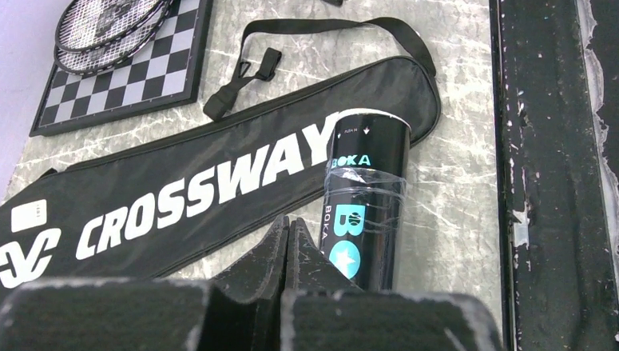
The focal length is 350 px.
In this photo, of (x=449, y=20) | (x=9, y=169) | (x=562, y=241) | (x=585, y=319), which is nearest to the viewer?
(x=585, y=319)

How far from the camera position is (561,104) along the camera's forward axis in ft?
0.982

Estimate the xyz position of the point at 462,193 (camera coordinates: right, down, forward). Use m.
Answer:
(0.135, 0.016, 0.303)

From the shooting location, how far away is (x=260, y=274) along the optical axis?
0.084 metres

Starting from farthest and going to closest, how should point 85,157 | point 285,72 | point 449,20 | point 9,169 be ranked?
point 9,169 → point 85,157 → point 285,72 → point 449,20

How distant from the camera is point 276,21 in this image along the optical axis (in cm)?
46.2

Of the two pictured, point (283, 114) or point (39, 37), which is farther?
point (39, 37)

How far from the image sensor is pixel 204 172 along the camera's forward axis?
1.335 ft

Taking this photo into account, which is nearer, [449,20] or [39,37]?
[449,20]

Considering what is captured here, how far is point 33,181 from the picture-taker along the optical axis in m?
0.532

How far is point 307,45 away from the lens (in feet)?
1.408

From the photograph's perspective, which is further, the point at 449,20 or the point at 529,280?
the point at 449,20

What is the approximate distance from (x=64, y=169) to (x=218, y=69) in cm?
26.5

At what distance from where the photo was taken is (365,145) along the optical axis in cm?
26.8

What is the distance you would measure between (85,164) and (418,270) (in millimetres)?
457

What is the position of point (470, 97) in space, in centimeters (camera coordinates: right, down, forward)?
(15.4, -7.5, 33.2)

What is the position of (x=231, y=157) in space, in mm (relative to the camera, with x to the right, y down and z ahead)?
(-91, -20, 402)

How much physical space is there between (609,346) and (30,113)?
802 mm

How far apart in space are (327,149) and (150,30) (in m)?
0.352

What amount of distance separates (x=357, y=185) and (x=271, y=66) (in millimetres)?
233

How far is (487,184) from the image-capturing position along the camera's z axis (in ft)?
0.978

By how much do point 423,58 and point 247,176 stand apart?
0.220m

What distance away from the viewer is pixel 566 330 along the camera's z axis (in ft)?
0.795
